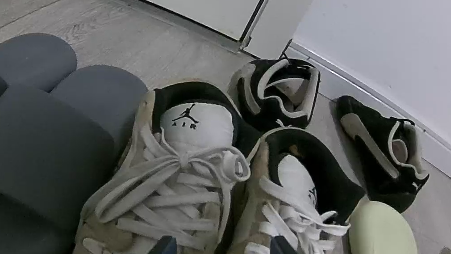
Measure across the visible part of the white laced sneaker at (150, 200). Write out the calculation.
True span ~ 8.6 cm
Edges: (106, 183), (225, 229)
Apparent span = sqrt((225 - 106)**2 + (229 - 183)**2) = 128 px
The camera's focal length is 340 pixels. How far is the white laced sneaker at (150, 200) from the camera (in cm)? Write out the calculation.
Distance = focal length * true span / apparent span = 340 * 8.6 / 128 = 22.8 cm
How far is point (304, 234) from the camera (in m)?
0.23
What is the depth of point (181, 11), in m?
0.58
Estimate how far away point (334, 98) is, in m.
0.62
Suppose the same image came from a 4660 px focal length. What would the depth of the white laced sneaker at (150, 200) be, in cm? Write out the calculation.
Distance = focal length * true span / apparent span = 4660 * 8.6 / 128 = 313.1 cm
